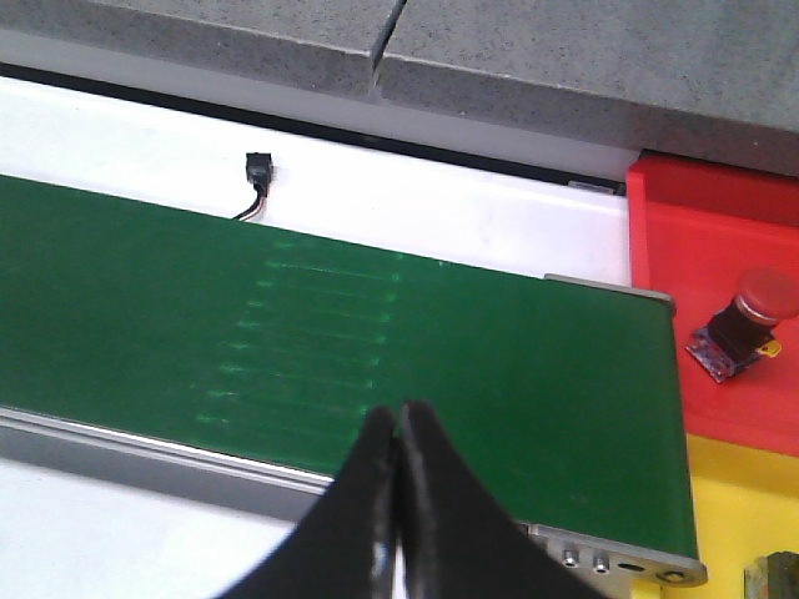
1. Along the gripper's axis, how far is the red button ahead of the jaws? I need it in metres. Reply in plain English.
The axial distance from the jaws to the red button is 0.245 m.
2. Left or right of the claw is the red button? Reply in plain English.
The red button is positioned to the gripper's right.
